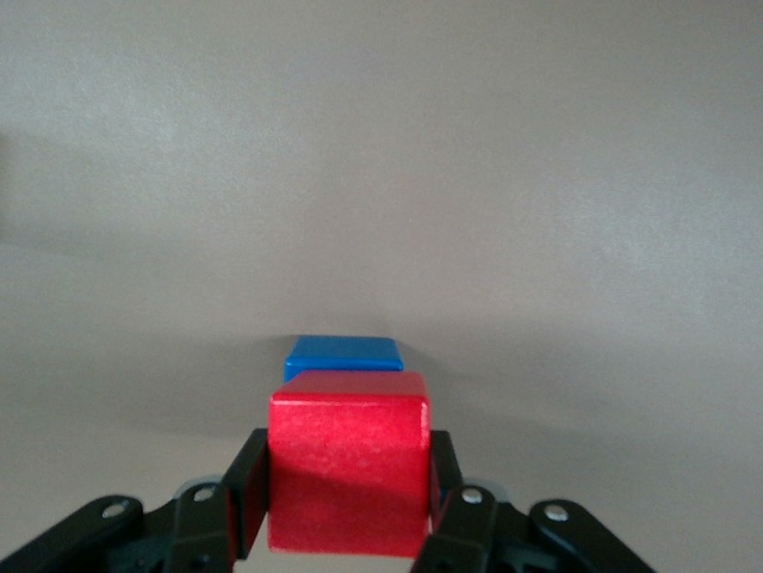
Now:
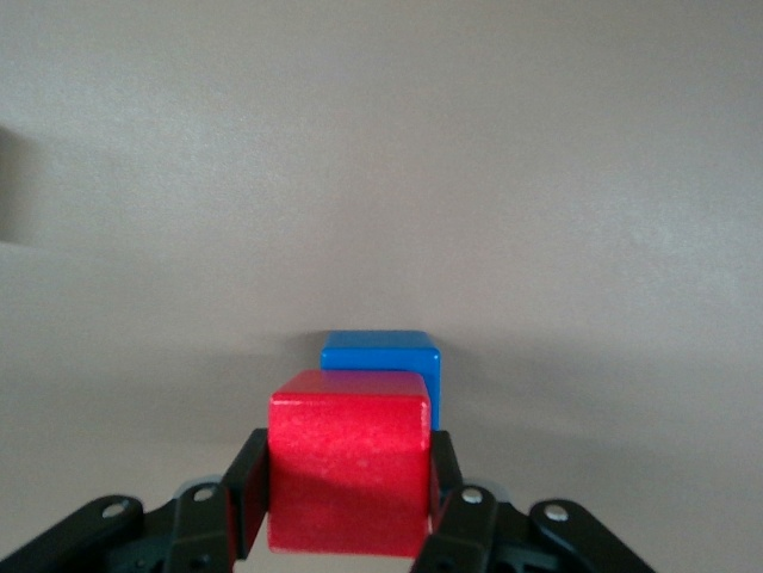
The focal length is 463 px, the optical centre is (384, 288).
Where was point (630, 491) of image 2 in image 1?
[589, 499]
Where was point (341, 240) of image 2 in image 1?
[312, 245]
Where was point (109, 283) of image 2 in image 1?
[78, 281]
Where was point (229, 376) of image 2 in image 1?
[197, 377]
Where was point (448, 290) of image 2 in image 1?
[418, 299]
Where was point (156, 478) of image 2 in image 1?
[123, 474]
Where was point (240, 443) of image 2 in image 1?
[207, 442]
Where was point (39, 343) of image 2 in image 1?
[7, 338]
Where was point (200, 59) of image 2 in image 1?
[174, 57]
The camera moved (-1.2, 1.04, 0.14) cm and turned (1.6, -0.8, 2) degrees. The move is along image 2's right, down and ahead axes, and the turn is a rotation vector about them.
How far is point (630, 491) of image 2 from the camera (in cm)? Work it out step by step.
Match in image 1: (589, 499)
Lens distortion: small
Corrected for the turn = (589, 499) rotated by (-1.6, 0.8, -2) degrees = (607, 509)
Parallax in x = 607 - 630 = -23 px
Pixels from centre = 607 - 384 = 223 px
Depth = (focal length * move right - pixels from centre * move ahead) / parallax = (463 * (-1.2) - 223 * 0.14) / (-23) = (-555.6 - 31.22) / (-23) = -586.82 / (-23) = 25.5 cm
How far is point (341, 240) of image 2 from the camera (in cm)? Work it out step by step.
Match in image 1: (312, 245)
Lens distortion: small
Corrected for the turn = (312, 245) rotated by (-1.6, 0.8, -2) degrees = (318, 260)
Parallax in x = 318 - 341 = -23 px
Pixels from centre = 318 - 384 = -66 px
Depth = (focal length * move right - pixels from centre * move ahead) / parallax = (463 * (-1.2) - (-66) * 0.14) / (-23) = (-555.6 - (-9.24)) / (-23) = -546.36 / (-23) = 23.8 cm
